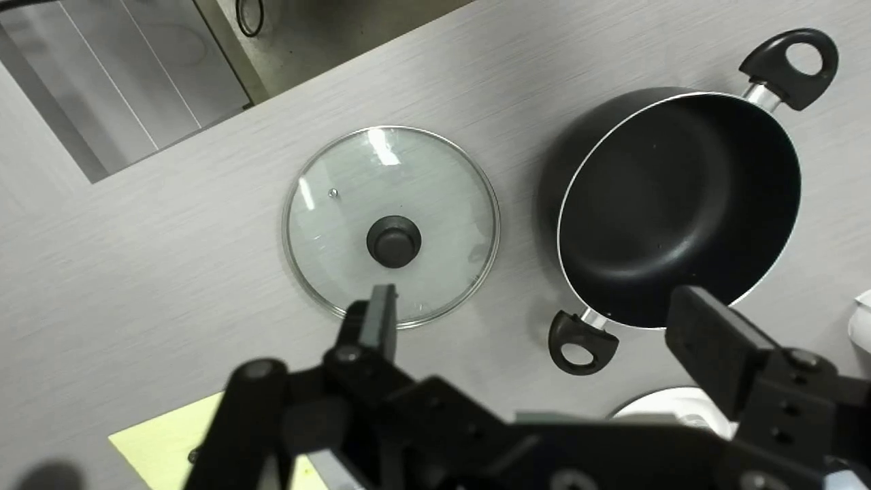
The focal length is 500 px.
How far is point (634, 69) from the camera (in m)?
0.53
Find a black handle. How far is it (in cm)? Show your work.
Location: (772, 65)
Edges: (769, 39), (822, 92)
Span in pixels = √((822 - 769)² + (92 - 39)²) = 75 px
Physical span ≈ 7.1 cm
Distance = focal length × physical span / span in pixels = 500 × 7.1 / 75 = 47.3 cm
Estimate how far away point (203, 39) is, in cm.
120.0
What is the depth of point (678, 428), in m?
0.10
